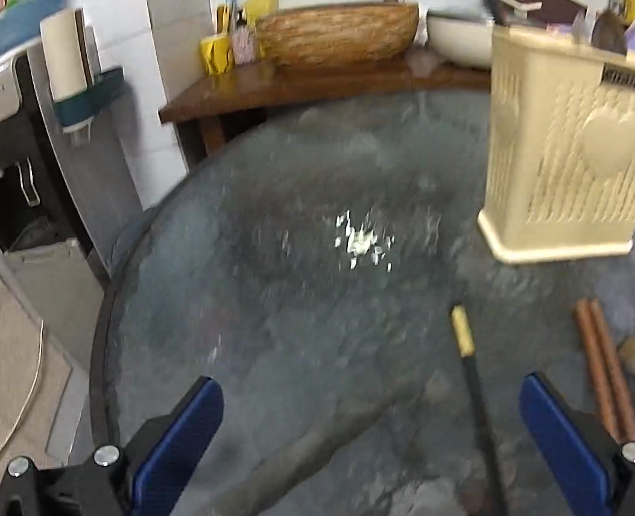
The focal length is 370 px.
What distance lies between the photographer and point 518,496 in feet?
0.417

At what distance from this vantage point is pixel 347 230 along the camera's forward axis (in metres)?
0.300

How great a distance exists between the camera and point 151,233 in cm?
34.3

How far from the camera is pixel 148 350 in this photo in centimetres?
23.3

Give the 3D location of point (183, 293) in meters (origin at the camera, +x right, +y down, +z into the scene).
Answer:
(-0.104, 0.026, 0.271)

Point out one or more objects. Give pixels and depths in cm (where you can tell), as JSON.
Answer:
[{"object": "brown chopsticks", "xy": [605, 376], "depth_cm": 15.6}, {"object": "water dispenser", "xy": [5, 105]}, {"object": "woven basin", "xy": [337, 32], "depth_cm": 63.8}]

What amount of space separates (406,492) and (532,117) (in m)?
0.208

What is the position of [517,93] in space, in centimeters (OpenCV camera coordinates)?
(11.1, -9.7, 17.5)

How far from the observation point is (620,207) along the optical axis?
0.672 feet

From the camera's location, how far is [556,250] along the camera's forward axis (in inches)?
9.27

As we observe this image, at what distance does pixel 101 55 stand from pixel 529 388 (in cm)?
98.6

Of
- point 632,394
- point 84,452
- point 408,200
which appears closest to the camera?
point 632,394

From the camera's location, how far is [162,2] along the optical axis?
0.670m

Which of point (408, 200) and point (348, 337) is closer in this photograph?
point (348, 337)

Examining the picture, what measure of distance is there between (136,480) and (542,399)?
4.19 inches

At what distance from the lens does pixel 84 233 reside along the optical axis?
704 mm

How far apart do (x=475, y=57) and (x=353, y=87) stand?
0.895 feet

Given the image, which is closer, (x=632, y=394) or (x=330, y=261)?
(x=632, y=394)
